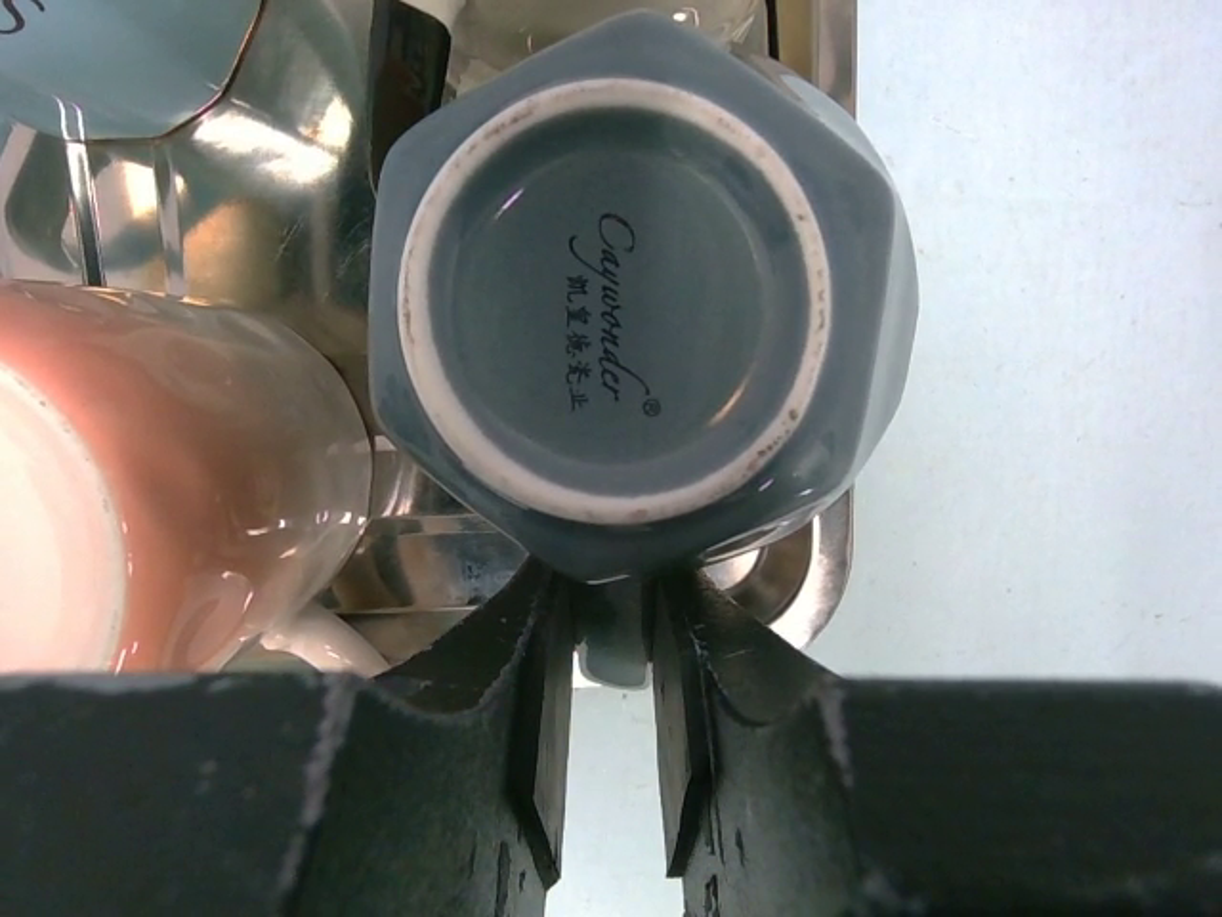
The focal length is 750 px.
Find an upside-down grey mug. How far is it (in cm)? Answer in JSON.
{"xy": [631, 306], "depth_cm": 7.9}
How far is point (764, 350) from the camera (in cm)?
7.8
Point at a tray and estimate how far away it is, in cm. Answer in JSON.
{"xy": [287, 153], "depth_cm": 18.9}
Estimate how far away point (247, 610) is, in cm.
13.7
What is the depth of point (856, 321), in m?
0.08
